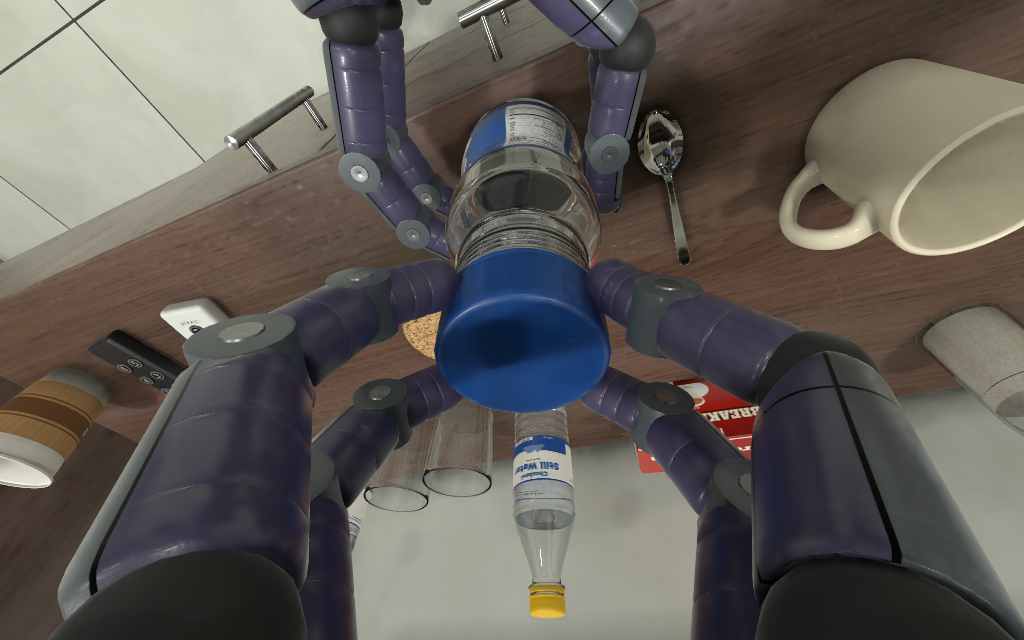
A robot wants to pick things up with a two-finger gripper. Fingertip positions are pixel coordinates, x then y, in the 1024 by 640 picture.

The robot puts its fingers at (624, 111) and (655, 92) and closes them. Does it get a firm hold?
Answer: No

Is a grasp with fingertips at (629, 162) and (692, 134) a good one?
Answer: Yes

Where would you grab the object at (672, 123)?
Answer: [[648, 195], [687, 176]]

